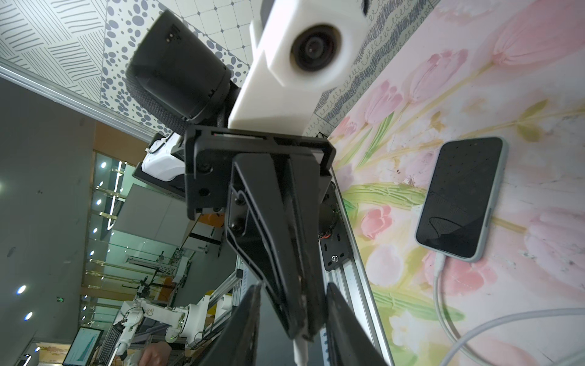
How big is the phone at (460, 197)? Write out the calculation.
True span ≈ 14.8 cm
Opposite edges: (446, 254), (476, 138)
Span in pixels = √((476 − 446)² + (254 − 138)²) = 120 px
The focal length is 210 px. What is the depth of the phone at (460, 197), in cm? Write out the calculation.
Distance from the camera = focal length × true span ÷ span in pixels = 210 × 14.8 ÷ 120 = 25.9 cm
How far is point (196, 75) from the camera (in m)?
0.16
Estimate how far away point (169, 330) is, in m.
0.83
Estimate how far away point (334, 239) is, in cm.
43.1
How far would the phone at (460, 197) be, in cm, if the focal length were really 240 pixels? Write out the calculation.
Distance from the camera = focal length × true span ÷ span in pixels = 240 × 14.8 ÷ 120 = 29.6 cm
